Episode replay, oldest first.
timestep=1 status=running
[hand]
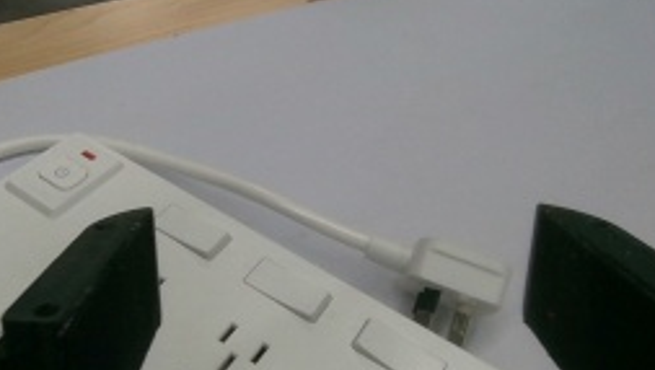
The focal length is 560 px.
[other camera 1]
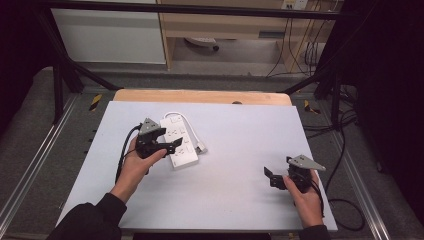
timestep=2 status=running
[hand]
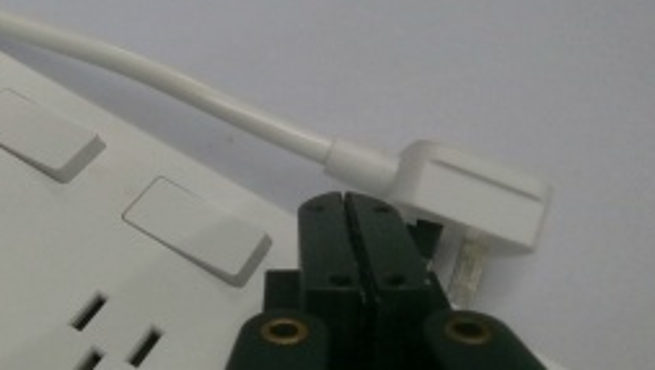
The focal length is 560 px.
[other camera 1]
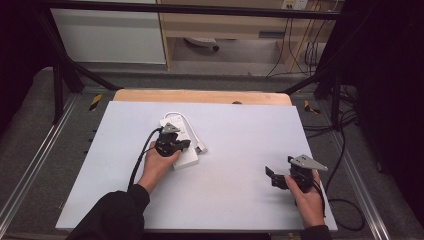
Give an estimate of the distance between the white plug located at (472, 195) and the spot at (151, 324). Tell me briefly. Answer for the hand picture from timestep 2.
Straight line: 2.9 inches.
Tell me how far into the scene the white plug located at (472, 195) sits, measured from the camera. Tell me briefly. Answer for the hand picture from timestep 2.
I'd say 5.1 inches.
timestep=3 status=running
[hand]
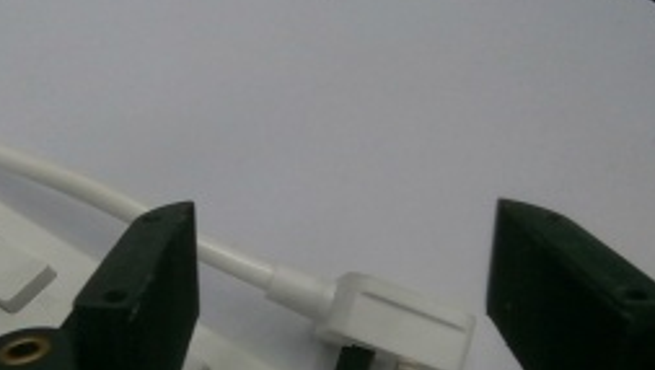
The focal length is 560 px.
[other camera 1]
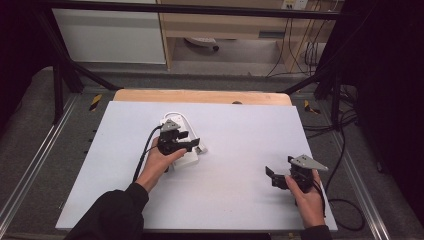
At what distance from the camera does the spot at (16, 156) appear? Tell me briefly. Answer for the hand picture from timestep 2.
Approximately 4.6 inches.
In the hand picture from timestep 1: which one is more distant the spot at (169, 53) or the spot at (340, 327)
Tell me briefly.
The spot at (169, 53) is more distant.
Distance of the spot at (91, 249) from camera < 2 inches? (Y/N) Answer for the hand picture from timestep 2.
N
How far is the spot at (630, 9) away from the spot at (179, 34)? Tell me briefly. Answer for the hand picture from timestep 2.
They're about 7.8 inches apart.
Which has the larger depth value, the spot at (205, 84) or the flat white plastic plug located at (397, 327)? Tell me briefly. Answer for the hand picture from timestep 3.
The spot at (205, 84) is further away.
